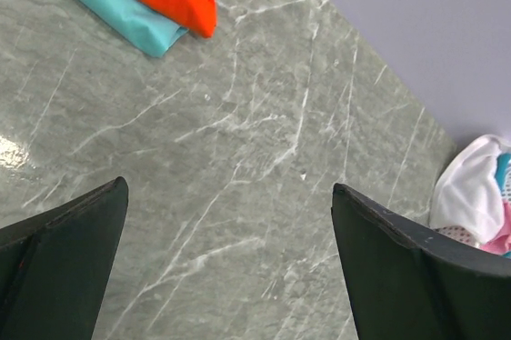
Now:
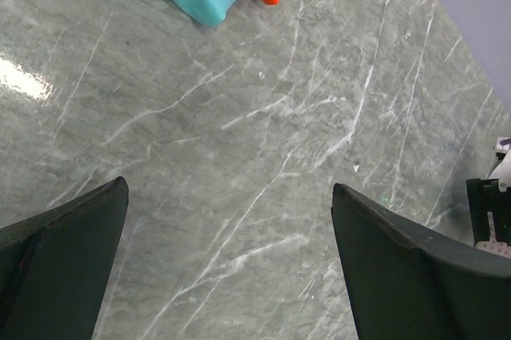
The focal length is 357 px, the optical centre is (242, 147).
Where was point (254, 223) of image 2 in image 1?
[211, 225]
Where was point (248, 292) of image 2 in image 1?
[211, 290]
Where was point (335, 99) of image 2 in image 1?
[276, 117]
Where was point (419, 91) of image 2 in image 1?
[354, 110]
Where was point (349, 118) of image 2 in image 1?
[291, 133]
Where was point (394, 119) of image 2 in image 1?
[334, 134]
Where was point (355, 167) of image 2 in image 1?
[303, 176]
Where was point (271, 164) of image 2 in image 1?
[222, 172]
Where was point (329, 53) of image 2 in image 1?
[266, 78]
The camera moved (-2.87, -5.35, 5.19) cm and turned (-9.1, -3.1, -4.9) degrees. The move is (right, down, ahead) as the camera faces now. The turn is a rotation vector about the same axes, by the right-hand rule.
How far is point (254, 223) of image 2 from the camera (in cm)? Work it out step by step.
Same point in image 1: (211, 225)
Lens distortion: small
With the camera's turn undone = (211, 225) rotated by (9.1, 3.1, 4.9) degrees = (227, 165)
Shift in y = 165 - 223 = -58 px
Pixels from centre = 165 - 147 = 18 px
Depth = (focal length * move down - pixels from centre * move ahead) / shift = (357 * (-5.35) - 18 * 5.19) / (-58) = (-1909.95 - 93.42) / (-58) = -2003.37 / (-58) = 34.5 cm
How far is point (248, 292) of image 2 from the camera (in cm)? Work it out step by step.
Same point in image 1: (211, 290)
Lens distortion: small
With the camera's turn undone = (211, 290) rotated by (9.1, 3.1, 4.9) degrees = (222, 225)
Shift in y = 225 - 292 = -67 px
Pixels from centre = 225 - 147 = 78 px
Depth = (focal length * move down - pixels from centre * move ahead) / shift = (357 * (-5.35) - 78 * 5.19) / (-67) = (-1909.95 - 404.82) / (-67) = -2314.77 / (-67) = 34.5 cm
